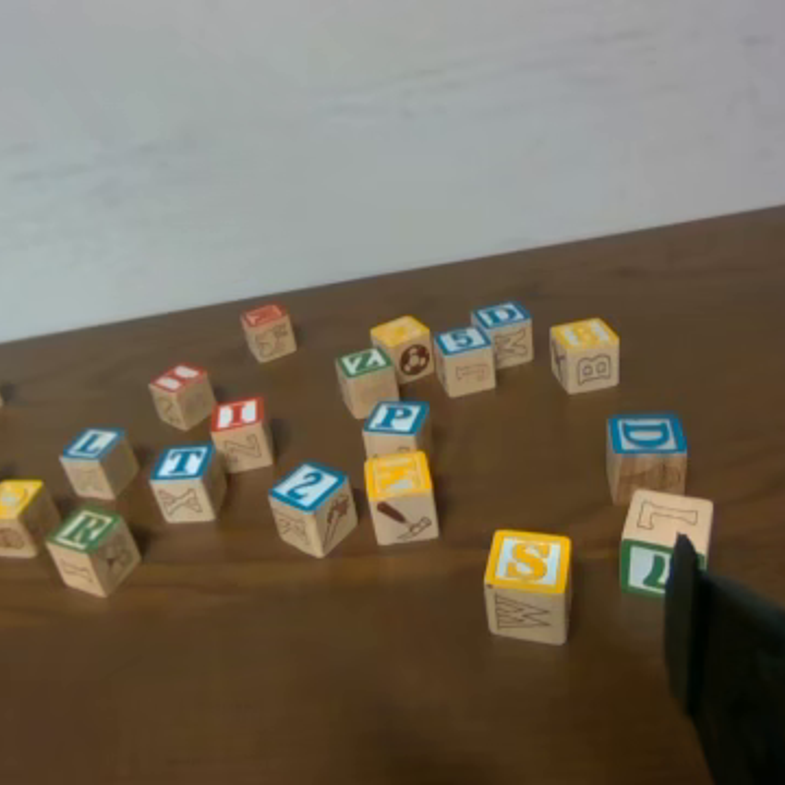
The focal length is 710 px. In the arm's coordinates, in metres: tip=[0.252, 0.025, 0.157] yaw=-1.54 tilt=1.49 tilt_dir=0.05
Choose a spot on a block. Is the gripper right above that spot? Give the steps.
Block: at (528, 587)
Where the gripper would land: below the image
Offset right in the image ~ 0.057 m
Offset up in the image ~ 0.131 m
Image right, in the arm's axes = (cos(yaw), sin(yaw)) = (cos(-1.54), sin(-1.54)) = (0.031, -1.000)
Image up, in the arm's axes = (-sin(yaw), cos(yaw)) = (1.000, 0.031)
Move = offset right * image right + offset up * image up = 0.057 * (0.031, -1.000) + 0.131 * (1.000, 0.031) = (0.133, -0.053) m
Target = tip + move = (0.252, 0.025) + (0.133, -0.053) = (0.385, -0.028) m
Distance to move = sqrt(0.133**2 + (-0.053)**2) = 0.143 m
Lined up (within 0.02 m)? 0.143 >= 0.02, so no
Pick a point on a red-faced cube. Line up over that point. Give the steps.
Red-faced cube: at (243, 437)
Where the gripper would land: below the image
Offset right in the image ~ -0.066 m
Offset up in the image ~ 0.273 m
Image right, in the arm's axes = (cos(yaw), sin(yaw)) = (cos(-1.54), sin(-1.54)) = (0.031, -1.000)
Image up, in the arm's axes = (-sin(yaw), cos(yaw)) = (1.000, 0.031)
Move = offset right * image right + offset up * image up = -0.066 * (0.031, -1.000) + 0.273 * (1.000, 0.031) = (0.271, 0.074) m
Target = tip + move = (0.252, 0.025) + (0.271, 0.074) = (0.523, 0.099) m
Distance to move = sqrt(0.271**2 + 0.074**2) = 0.281 m
Lined up already (within 0.02 m)? 0.281 >= 0.02, so no
